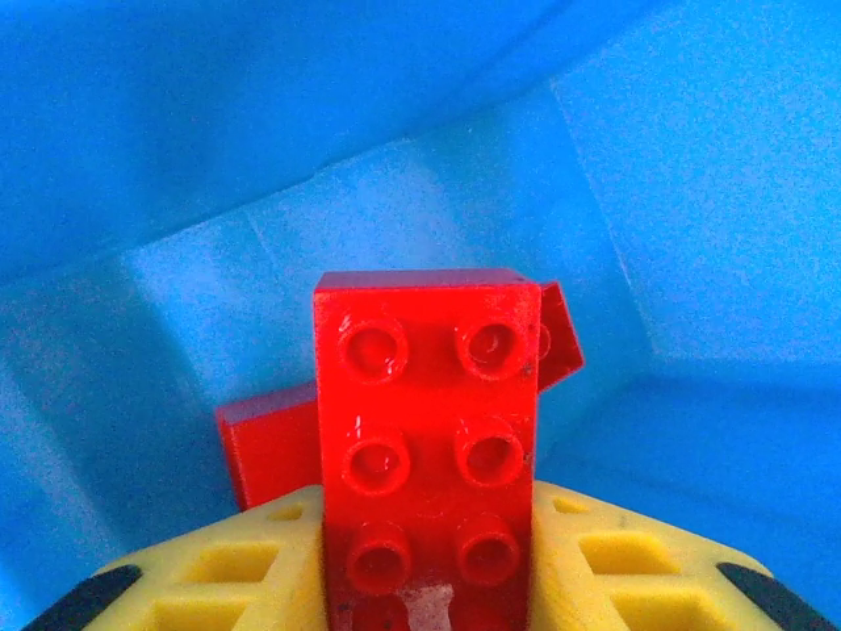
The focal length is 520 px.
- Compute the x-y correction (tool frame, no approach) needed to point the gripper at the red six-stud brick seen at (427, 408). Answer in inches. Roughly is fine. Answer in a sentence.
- Move the gripper 0 inches left and 1 inch up.
